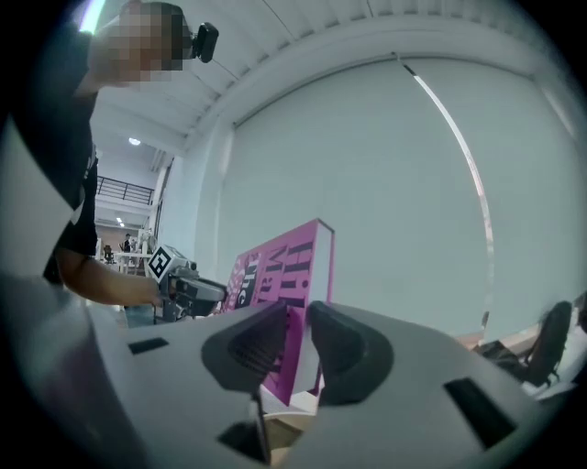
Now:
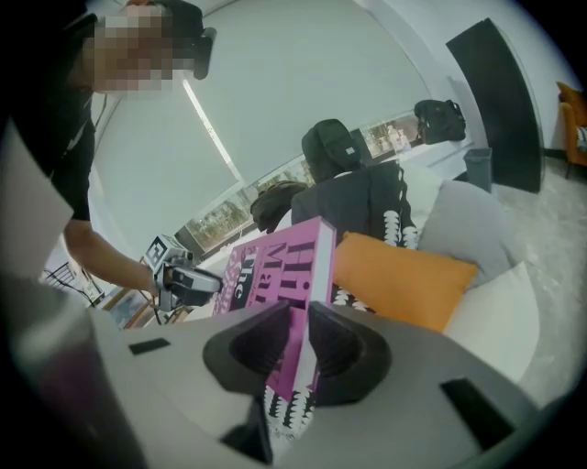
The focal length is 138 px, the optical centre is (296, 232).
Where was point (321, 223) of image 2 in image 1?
moved
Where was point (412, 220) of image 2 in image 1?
out of view
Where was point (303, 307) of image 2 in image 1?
on the gripper
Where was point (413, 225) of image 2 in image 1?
out of view
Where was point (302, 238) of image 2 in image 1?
moved
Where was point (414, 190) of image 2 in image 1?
out of view
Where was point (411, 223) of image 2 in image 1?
out of view
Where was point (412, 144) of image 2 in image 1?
out of view
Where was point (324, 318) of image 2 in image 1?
on the gripper
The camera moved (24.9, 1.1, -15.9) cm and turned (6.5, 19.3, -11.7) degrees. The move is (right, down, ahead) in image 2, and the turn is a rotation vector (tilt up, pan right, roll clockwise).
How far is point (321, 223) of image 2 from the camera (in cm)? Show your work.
Same point in image 1: it moved, so can't triangulate
Depth by eye: about 13.2 cm
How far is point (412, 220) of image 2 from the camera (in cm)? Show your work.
Same point in image 1: out of view, so can't triangulate
Depth by eye: about 31.9 cm
